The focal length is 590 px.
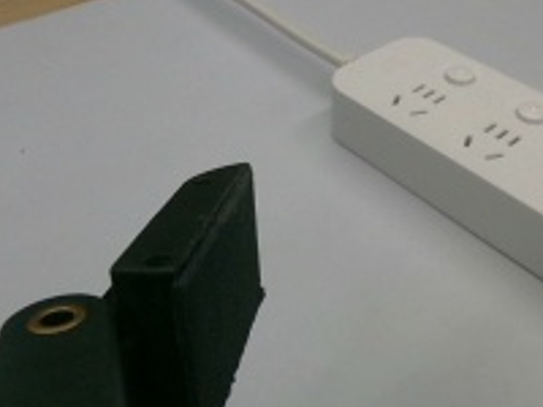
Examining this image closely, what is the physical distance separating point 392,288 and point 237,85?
17.0cm

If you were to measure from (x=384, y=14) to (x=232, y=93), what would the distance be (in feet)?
0.418

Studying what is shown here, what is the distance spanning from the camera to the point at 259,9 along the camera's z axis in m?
0.371

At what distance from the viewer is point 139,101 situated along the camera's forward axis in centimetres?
34.4

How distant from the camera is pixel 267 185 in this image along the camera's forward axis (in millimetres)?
279

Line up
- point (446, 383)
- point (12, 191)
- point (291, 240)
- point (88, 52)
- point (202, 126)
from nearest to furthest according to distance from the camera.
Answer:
point (446, 383), point (291, 240), point (12, 191), point (202, 126), point (88, 52)

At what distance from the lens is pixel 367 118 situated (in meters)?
0.266

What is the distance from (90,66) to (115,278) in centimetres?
32.4

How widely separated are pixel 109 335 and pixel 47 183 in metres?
0.241

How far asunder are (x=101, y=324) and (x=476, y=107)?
220 mm

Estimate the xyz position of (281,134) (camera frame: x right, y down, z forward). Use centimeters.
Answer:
(0.6, -3.5, 30.8)

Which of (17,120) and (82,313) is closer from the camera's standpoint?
(82,313)

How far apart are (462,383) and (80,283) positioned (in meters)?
0.154

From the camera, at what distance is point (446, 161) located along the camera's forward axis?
0.235m

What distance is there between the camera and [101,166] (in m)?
0.303

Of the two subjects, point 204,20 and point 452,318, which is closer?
point 452,318

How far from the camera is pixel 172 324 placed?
0.259 feet

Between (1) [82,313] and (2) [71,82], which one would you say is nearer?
(1) [82,313]

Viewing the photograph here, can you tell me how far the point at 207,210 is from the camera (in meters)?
0.095

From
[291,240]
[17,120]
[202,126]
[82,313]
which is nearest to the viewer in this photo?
[82,313]

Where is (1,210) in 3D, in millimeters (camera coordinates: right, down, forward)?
(-119, 4, 287)

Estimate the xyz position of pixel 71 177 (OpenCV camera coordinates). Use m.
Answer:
(-0.093, -0.012, 0.299)

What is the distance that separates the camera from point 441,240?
24.1 centimetres
